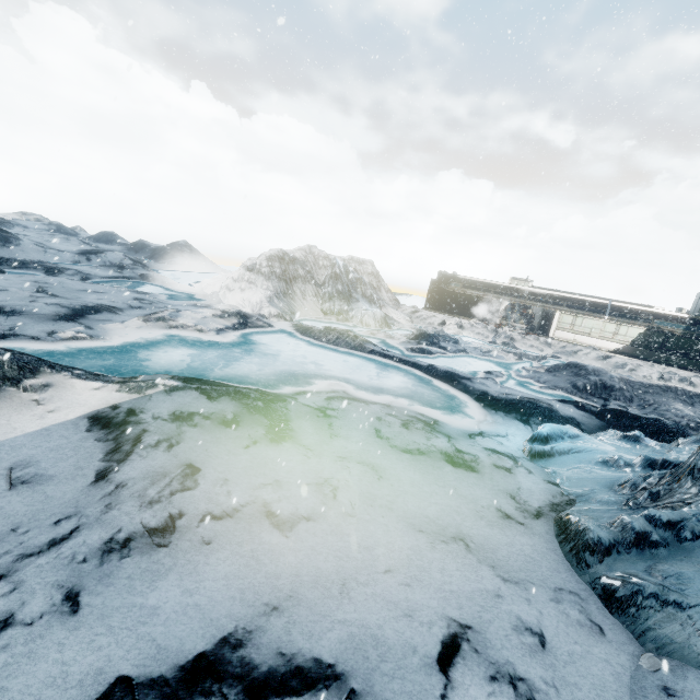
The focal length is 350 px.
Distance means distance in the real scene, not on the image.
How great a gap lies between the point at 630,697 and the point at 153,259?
62038mm

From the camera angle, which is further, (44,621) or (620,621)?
(620,621)

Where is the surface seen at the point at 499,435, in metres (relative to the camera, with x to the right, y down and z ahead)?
(5.44, 3.13, 12.75)

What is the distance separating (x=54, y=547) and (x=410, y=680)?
5.52 metres

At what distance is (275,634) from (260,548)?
1.55 metres

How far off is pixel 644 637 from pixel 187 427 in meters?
9.85

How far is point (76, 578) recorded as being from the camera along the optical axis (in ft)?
16.5

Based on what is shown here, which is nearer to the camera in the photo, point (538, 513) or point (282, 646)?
point (282, 646)

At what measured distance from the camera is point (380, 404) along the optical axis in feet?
44.4

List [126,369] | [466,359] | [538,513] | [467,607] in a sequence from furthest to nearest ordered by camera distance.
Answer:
[466,359] > [126,369] > [538,513] > [467,607]

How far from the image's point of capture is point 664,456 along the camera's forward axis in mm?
10055

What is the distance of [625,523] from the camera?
22.6ft

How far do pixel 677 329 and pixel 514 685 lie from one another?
38231 millimetres

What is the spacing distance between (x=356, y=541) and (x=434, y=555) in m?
1.52

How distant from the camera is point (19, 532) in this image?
563 centimetres

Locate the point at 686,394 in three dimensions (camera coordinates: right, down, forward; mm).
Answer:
(18783, 2474, 19547)

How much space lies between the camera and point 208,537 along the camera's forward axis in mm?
6152

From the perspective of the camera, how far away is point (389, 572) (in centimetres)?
610

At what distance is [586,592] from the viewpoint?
6492mm

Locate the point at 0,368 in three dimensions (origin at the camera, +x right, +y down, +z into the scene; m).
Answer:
(-9.35, 0.48, 9.37)

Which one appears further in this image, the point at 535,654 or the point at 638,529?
the point at 638,529

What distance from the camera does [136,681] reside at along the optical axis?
4027mm

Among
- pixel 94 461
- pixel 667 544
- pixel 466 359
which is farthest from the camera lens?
pixel 466 359
